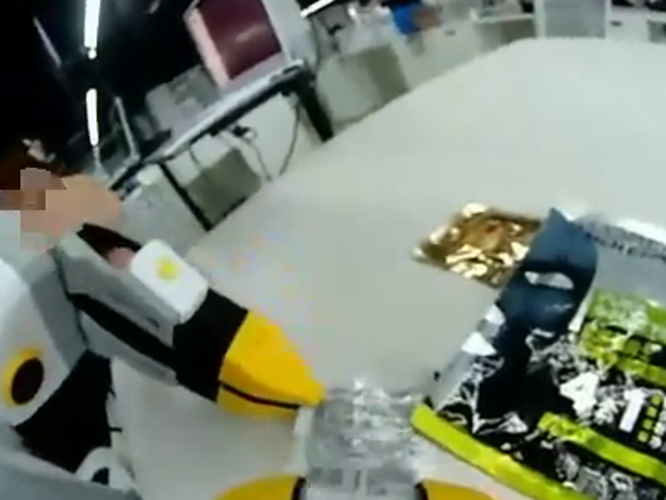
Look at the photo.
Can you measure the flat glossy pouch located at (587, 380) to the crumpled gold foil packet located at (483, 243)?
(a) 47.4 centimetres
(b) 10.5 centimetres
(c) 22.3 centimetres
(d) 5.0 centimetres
(b)
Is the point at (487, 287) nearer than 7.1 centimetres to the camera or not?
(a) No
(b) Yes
(a)
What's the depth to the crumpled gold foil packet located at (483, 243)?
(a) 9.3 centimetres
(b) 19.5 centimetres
(b)
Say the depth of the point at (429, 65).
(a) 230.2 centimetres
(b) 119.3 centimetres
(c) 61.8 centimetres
(a)
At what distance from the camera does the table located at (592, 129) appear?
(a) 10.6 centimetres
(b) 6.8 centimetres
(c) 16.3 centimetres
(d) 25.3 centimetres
(d)
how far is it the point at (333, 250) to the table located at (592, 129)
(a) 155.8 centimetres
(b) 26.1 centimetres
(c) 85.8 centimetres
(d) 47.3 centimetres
(b)
